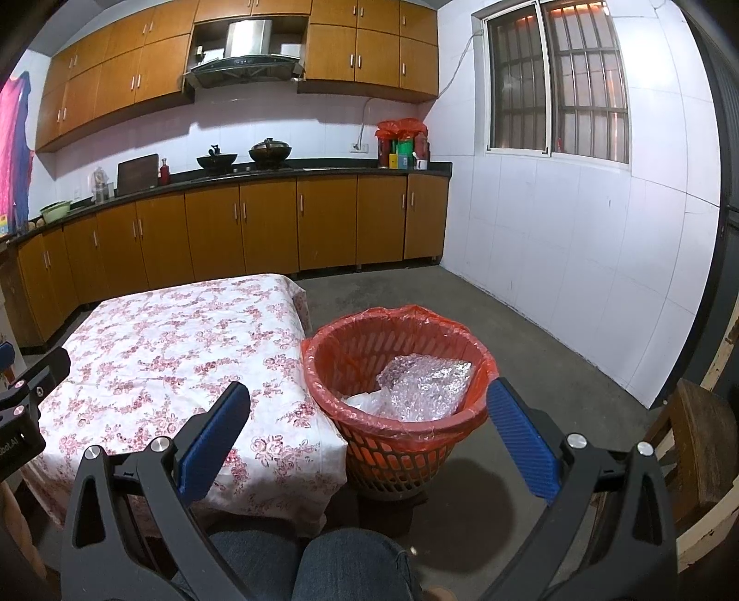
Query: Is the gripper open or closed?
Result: It is open.
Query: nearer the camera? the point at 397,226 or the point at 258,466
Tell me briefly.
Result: The point at 258,466 is nearer.
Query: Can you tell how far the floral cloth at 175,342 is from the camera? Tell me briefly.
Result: Roughly 40 centimetres from the viewpoint.
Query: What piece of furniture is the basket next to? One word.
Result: Table
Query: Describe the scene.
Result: This is a kitchen with wooden cabinets above and below a dark counter, a range hood, and a barred window in a white tiled wall. A table draped in a white cloth with a red floral pattern stands beside a red plastic basket holding clear plastic wrap. Black gripper jaws with blue pads are in the foreground, and a person's jeans are visible at the bottom.
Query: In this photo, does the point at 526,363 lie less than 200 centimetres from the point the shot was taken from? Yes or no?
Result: yes
